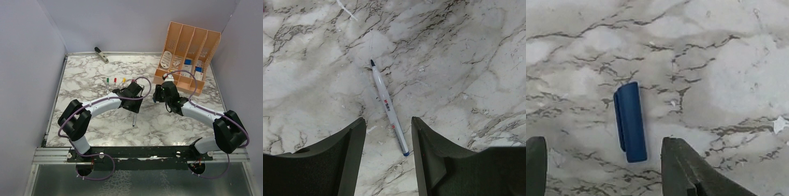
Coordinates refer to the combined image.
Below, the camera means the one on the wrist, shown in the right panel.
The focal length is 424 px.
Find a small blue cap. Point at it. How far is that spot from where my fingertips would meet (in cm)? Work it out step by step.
Where the fingertips would meet: at (603, 146), depth ≈ 14.9 cm
Small blue cap: at (630, 122), depth ≈ 22.2 cm
Ahead = object depth - fingertip depth = 22.2 - 14.9 = 7.3 cm
Right of the fingertips ≈ 1.1 cm
Down from the fingertips ≈ -0.3 cm
Distance = sqrt(ahead^2 + right^2 + down^2) = sqrt(7.3^2 + 1.1^2 + (-0.3)^2) = 7.4 cm
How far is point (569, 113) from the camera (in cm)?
23.9
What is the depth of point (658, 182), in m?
0.23
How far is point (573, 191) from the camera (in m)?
0.23
